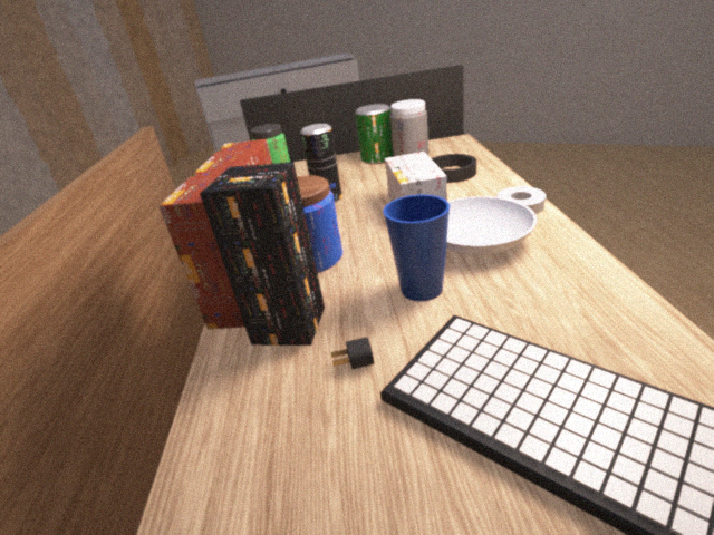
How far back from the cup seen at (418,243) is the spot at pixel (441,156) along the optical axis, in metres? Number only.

0.400

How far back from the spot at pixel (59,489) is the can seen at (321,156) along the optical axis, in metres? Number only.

0.219

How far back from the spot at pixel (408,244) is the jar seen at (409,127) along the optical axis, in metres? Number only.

0.392

